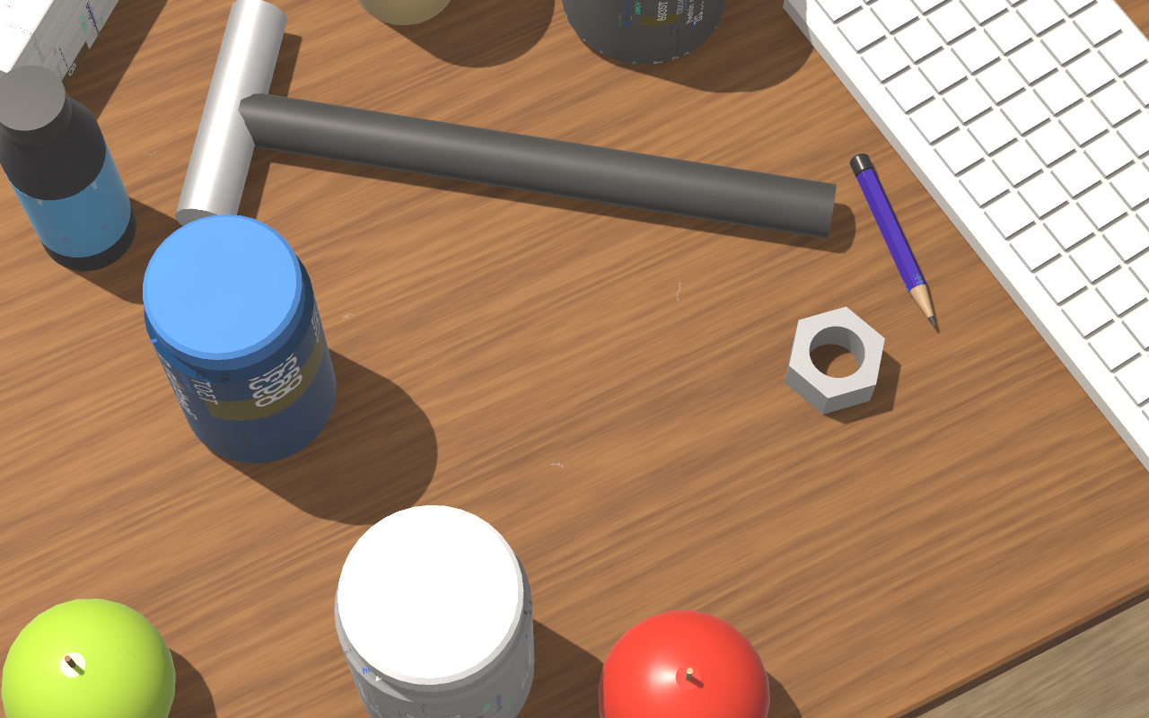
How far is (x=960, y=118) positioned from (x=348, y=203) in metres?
0.284

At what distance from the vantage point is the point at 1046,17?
1010mm

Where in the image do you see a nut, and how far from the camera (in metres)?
(842, 335), 0.955 metres

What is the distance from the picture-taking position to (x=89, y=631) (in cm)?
85.1

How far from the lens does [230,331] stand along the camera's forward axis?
83.4cm

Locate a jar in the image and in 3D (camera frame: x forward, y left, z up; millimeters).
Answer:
(436, 617), at (798, 51, -96)

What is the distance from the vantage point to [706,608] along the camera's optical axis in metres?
0.919

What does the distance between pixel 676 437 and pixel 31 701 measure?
0.295 metres

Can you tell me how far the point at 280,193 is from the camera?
992 mm

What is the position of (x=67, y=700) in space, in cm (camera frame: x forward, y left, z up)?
(84.0, 19.7, -13.3)

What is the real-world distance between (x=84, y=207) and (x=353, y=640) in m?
0.247

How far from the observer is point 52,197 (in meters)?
0.907

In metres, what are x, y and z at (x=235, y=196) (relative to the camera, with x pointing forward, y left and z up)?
(0.970, 0.152, 0.073)

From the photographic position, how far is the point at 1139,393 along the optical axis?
94.0 centimetres

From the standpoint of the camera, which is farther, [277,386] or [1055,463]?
[1055,463]

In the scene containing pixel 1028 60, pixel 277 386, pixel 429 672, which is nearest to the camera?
pixel 429 672

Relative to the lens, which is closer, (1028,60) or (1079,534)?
(1079,534)

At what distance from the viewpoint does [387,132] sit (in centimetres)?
97.5

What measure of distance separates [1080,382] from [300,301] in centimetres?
35.1
